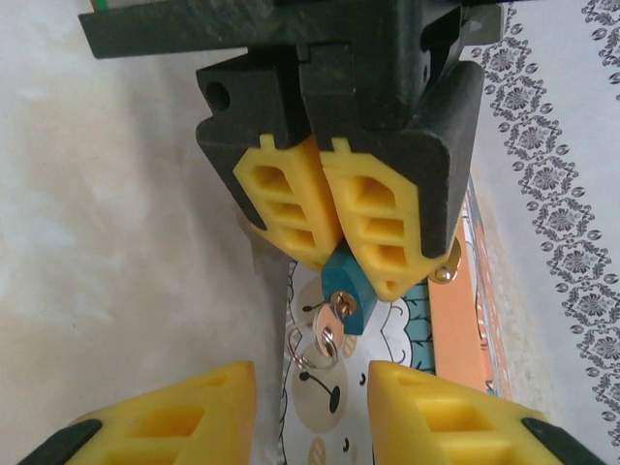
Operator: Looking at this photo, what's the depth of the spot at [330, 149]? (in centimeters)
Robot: Roughly 7.4cm.
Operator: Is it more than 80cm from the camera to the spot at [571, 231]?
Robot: no
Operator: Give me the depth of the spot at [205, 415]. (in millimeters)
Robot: Around 67mm.
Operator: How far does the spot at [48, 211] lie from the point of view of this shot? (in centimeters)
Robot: It's about 13.4cm away.
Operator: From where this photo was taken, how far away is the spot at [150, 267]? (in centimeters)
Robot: Roughly 15.5cm.
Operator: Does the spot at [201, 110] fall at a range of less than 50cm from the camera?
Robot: yes
